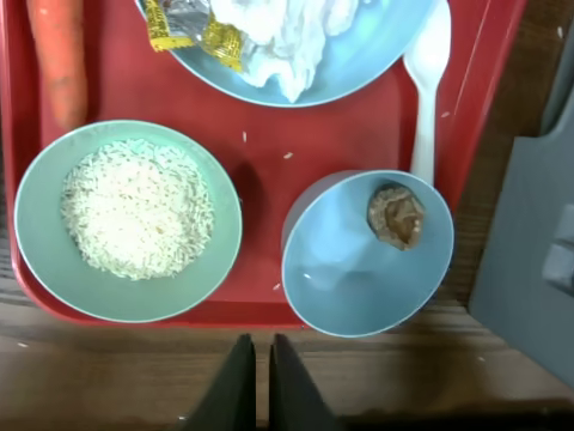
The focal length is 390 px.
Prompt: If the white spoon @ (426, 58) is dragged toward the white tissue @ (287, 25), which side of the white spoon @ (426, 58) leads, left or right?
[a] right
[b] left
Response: b

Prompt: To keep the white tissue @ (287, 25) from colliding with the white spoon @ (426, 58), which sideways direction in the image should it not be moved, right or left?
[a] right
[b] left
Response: a

